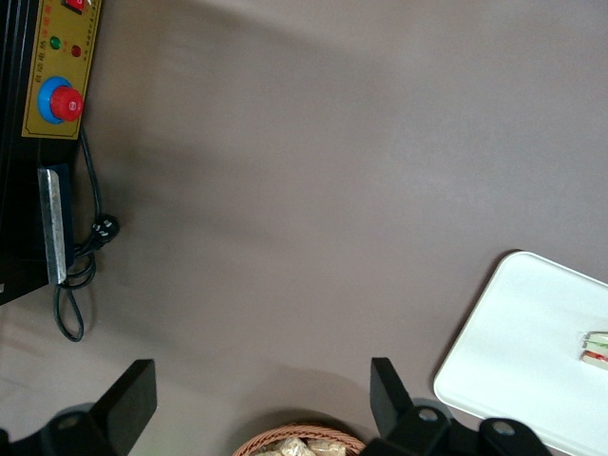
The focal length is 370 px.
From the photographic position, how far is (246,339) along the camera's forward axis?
0.556 metres

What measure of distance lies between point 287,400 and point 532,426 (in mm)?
381

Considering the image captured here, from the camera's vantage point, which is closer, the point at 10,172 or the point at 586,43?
the point at 10,172

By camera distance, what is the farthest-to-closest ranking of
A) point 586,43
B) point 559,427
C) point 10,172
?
point 559,427, point 586,43, point 10,172

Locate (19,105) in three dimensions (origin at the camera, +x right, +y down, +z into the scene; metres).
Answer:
(-0.305, -0.135, 0.390)

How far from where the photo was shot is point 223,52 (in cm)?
48.1

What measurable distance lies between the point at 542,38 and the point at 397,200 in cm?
26.6

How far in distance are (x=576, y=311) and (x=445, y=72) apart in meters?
0.378

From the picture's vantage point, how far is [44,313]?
0.575 meters

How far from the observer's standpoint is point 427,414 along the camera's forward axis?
0.317 ft

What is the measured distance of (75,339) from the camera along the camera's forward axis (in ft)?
1.883

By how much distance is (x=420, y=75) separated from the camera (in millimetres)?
471

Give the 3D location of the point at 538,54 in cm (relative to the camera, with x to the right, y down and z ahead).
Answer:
(29.1, -22.4, 46.1)

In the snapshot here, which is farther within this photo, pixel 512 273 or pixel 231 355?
pixel 231 355

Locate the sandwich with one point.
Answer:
(596, 347)

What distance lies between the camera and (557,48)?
18.06 inches

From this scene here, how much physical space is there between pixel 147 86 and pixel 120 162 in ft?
0.364

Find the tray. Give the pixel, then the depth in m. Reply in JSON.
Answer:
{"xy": [513, 343], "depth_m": 0.531}

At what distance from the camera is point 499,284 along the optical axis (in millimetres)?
513
